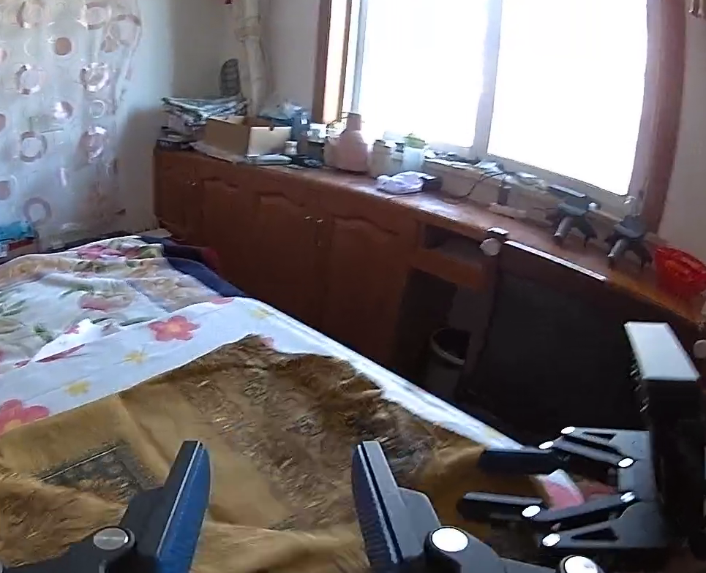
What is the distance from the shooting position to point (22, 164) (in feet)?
4.941

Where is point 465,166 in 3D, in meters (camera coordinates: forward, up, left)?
(1.537, 0.428, -0.405)

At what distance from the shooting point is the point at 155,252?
1310 mm

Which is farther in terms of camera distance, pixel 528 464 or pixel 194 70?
pixel 194 70

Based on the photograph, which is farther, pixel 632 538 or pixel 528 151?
pixel 528 151

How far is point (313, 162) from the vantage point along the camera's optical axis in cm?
175.9

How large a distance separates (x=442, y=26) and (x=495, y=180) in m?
0.671

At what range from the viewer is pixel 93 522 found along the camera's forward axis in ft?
0.680

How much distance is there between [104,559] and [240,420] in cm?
30.0

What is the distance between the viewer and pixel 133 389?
13.73 inches

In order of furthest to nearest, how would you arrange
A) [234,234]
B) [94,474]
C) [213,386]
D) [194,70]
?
[194,70] → [234,234] → [213,386] → [94,474]

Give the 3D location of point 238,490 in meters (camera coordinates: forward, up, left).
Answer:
(0.278, -0.137, 0.075)

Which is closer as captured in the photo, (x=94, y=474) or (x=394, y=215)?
(x=94, y=474)

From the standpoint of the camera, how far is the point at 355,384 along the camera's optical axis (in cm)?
37.5

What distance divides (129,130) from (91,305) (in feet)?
4.121

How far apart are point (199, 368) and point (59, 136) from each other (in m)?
1.794

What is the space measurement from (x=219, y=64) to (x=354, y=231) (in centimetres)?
139.2

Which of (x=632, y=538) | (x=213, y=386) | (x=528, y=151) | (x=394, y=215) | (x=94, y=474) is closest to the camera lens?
(x=632, y=538)

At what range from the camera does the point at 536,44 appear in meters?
1.373

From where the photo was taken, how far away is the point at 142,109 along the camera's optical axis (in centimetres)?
188.2

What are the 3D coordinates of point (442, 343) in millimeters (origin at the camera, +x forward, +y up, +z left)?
(1500, -184, -302)

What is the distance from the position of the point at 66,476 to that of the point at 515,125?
5.451 feet

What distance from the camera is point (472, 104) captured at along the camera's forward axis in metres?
1.579
